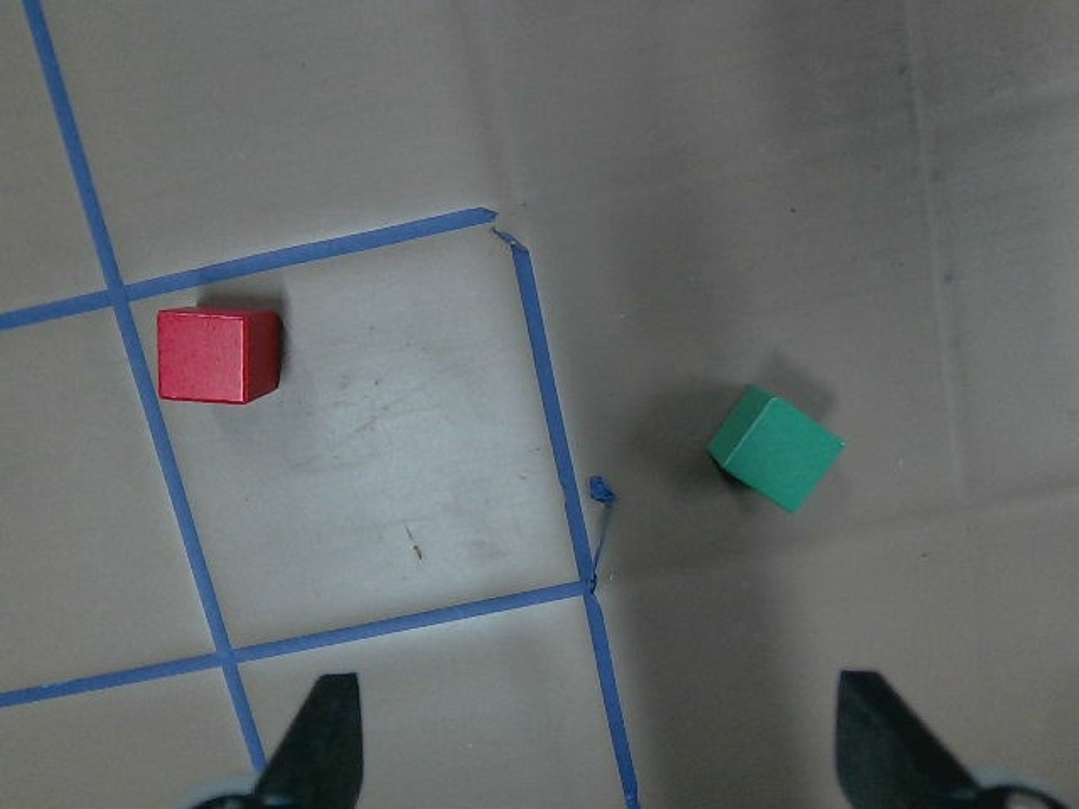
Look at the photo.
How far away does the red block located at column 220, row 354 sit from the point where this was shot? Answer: Somewhere near 421mm.
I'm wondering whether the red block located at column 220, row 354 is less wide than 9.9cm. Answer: yes
